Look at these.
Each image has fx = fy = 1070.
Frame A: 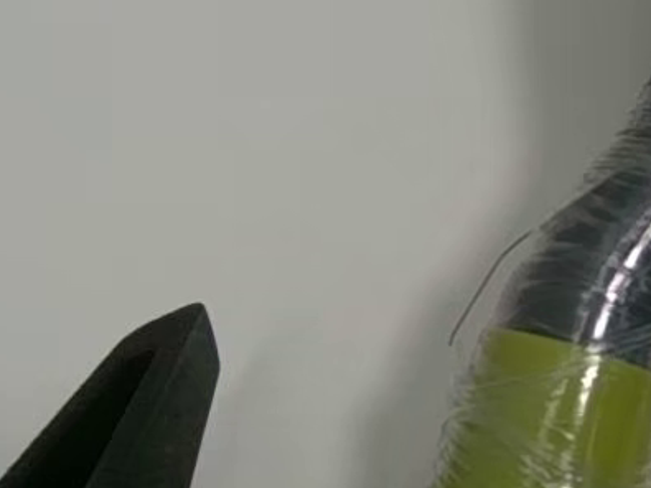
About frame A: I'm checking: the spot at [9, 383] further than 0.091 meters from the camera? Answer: Yes.
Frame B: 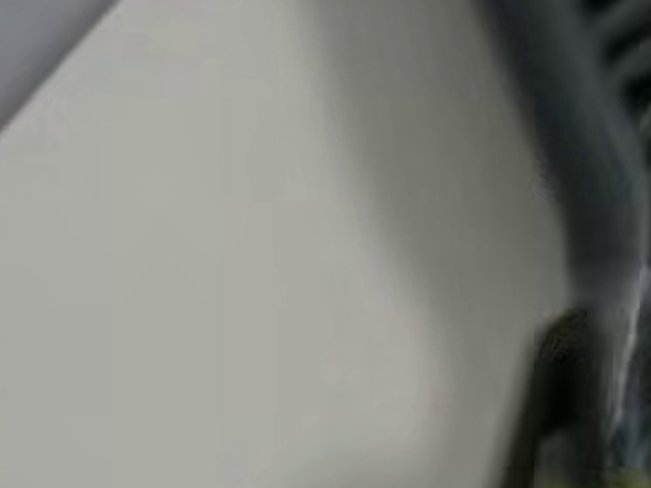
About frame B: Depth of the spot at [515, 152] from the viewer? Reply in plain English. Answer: Close to 0.20 meters.
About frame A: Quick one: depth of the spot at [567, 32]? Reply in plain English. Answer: 0.15 meters from the camera.
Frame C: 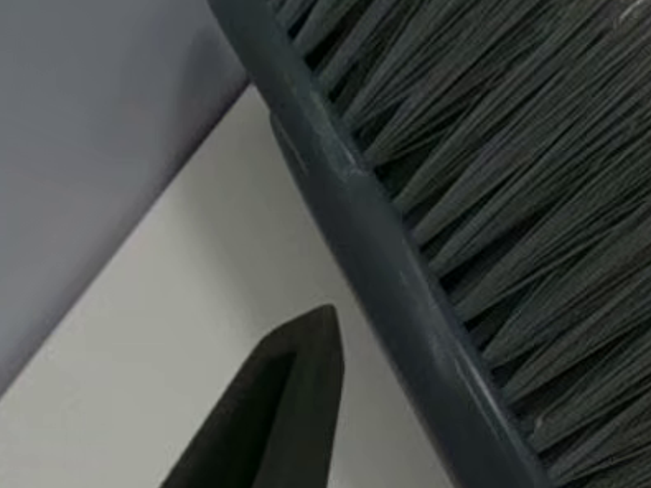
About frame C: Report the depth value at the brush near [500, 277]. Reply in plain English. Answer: Depth: 0.18 meters.
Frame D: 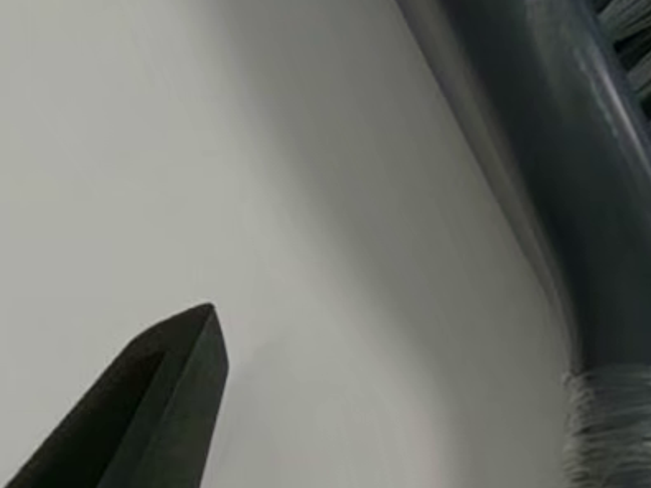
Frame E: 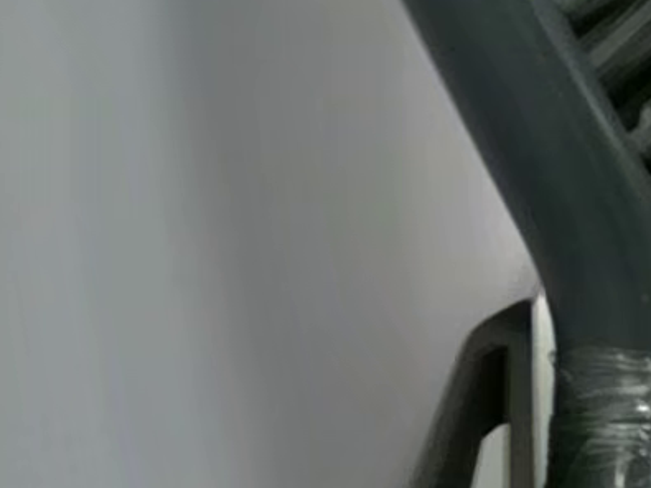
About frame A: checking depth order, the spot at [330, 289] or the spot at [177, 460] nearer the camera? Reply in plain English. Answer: The spot at [177, 460] is closer to the camera.
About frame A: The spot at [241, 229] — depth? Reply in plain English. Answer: The depth is 0.16 meters.
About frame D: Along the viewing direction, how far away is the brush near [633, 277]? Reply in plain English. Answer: I'd estimate 0.11 meters.
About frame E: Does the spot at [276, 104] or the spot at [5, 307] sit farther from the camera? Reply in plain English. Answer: The spot at [276, 104], it's more distant.
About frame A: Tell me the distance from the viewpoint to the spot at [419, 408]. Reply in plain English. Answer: Roughly 0.14 meters.
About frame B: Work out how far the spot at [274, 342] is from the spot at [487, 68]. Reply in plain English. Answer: My estimate is 0.07 meters.
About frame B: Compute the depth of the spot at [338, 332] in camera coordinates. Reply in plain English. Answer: 0.20 meters from the camera.
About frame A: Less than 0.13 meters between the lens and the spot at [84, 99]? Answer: No.
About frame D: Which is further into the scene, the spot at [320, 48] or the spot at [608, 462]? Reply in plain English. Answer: My answer is the spot at [320, 48].
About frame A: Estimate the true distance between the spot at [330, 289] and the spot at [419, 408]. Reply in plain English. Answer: approx 0.02 meters
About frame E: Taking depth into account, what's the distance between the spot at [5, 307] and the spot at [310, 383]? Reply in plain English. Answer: Roughly 0.06 meters in a straight line.
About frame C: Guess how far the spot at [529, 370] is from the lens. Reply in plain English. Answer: The camera is 0.18 meters from the spot at [529, 370].
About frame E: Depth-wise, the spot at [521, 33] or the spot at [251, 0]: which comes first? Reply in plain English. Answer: That's the spot at [521, 33].
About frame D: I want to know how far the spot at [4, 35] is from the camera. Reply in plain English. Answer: The spot at [4, 35] sits about 0.18 meters away.
